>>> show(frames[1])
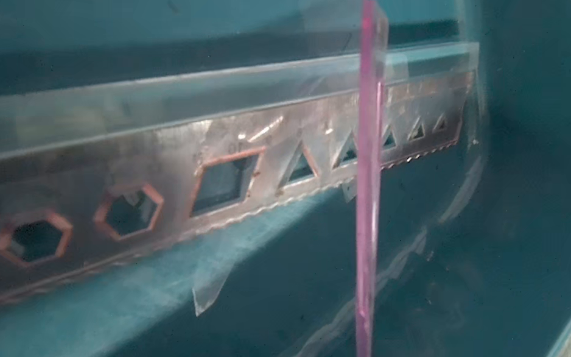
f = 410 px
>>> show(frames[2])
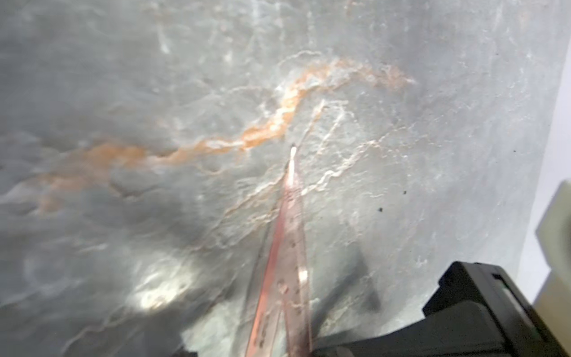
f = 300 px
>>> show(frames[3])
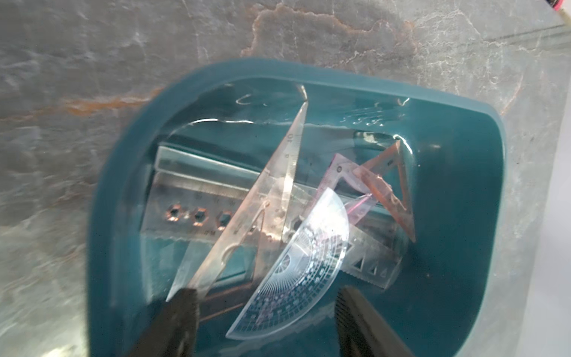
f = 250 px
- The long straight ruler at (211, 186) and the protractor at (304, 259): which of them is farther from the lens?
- the protractor
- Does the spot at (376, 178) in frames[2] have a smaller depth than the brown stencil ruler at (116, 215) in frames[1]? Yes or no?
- no
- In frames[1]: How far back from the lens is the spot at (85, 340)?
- 10.7 centimetres
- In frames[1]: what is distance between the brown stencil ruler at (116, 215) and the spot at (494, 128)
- 14.6 centimetres
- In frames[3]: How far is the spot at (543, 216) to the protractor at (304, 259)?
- 56.6 centimetres
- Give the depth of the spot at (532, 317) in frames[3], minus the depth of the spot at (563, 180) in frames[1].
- 40.5 centimetres
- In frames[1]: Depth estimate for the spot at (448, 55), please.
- 14.8 centimetres
